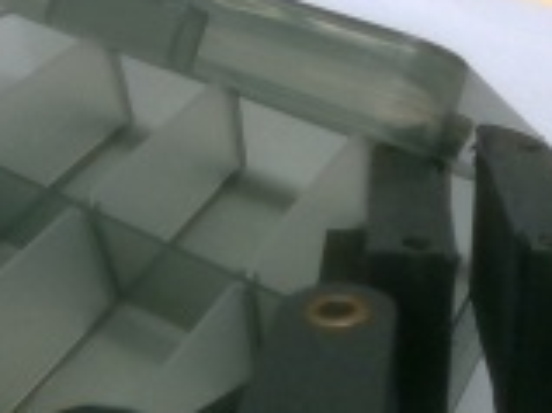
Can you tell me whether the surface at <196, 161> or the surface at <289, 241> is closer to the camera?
the surface at <289, 241>

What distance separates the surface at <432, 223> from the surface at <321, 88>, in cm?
about 3.0 cm

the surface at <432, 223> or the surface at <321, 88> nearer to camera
the surface at <432, 223>

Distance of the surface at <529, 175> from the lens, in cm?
about 8.7 cm

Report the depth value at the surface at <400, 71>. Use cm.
about 9.6 cm

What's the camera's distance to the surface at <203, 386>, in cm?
about 17.5 cm

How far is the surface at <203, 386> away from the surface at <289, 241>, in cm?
about 3.9 cm

